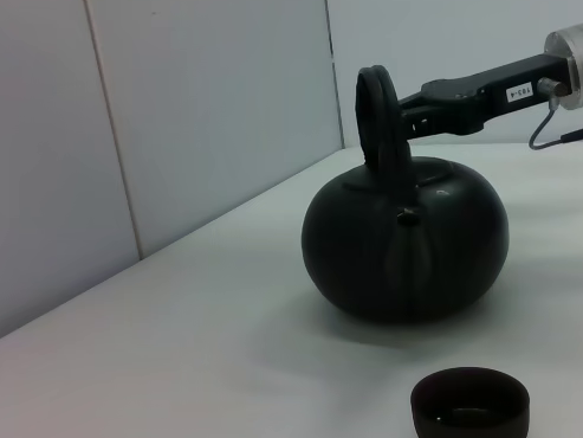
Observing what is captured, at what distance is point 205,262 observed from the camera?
625 mm

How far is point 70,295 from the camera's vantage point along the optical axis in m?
0.594

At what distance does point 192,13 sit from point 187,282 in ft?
0.898

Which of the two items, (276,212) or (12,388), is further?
(276,212)

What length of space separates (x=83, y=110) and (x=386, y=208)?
301 millimetres

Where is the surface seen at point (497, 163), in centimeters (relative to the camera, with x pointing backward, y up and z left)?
(-78.6, 6.1, -22.6)

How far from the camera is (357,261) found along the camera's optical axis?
1.348 ft

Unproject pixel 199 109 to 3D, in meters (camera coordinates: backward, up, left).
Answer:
(-0.714, 0.108, 0.091)

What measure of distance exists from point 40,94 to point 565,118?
0.581m

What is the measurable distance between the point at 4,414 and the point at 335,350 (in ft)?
0.640

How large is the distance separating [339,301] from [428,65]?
0.526 metres

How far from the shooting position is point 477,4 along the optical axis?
83.1cm

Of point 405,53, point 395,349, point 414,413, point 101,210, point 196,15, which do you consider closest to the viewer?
point 414,413

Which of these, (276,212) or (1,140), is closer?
(1,140)

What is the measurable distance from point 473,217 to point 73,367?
26.9 centimetres

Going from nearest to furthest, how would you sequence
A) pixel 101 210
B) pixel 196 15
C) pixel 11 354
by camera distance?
pixel 11 354 < pixel 101 210 < pixel 196 15

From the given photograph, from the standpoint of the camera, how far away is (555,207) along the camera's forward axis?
0.621 m

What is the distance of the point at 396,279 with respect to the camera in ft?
1.310

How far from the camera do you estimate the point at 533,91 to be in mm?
451

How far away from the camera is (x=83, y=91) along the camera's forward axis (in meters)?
0.592

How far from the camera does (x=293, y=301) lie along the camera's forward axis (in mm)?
515

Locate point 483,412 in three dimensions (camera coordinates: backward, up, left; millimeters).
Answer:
(-335, -90, -89)

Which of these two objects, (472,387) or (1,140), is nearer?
(472,387)
